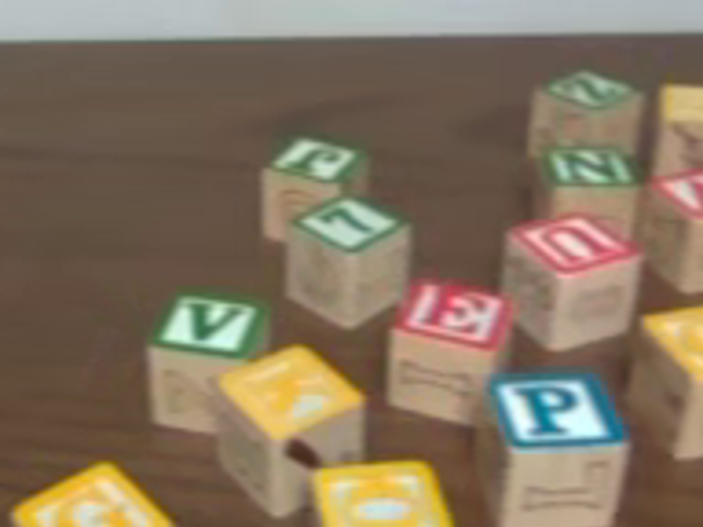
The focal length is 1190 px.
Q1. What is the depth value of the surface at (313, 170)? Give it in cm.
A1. 43.8 centimetres

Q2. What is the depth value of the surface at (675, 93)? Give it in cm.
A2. 49.6 centimetres

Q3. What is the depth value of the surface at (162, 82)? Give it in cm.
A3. 56.9 centimetres

